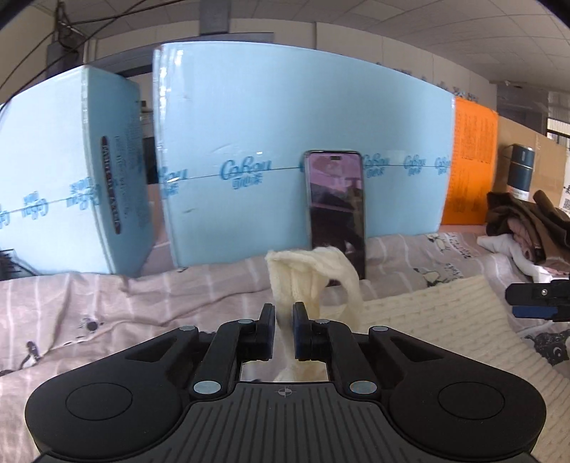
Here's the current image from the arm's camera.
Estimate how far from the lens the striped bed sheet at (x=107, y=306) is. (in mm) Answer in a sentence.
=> The camera is separated from the striped bed sheet at (x=107, y=306) by 227 mm.
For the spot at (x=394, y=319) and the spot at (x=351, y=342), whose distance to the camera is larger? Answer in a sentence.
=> Comparing the spot at (x=351, y=342) and the spot at (x=394, y=319), the more distant object is the spot at (x=394, y=319).
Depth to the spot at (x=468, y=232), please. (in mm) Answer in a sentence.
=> Seen from the camera, the spot at (x=468, y=232) lies at a depth of 471 mm.
